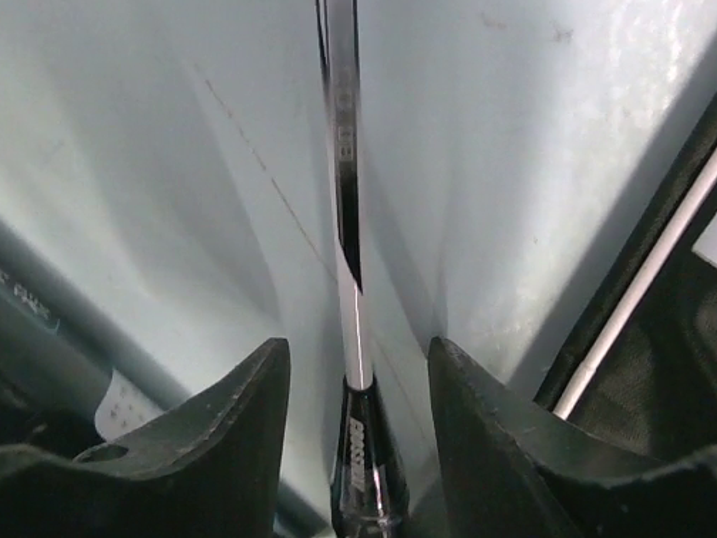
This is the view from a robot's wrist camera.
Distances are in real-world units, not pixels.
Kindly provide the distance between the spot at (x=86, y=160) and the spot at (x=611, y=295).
roughly 130 millimetres

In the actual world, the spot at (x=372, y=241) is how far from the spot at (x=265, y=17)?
roughly 54 millimetres

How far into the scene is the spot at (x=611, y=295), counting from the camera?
roughly 123 millimetres

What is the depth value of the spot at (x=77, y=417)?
roughly 147 millimetres

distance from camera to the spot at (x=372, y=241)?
roughly 134 millimetres

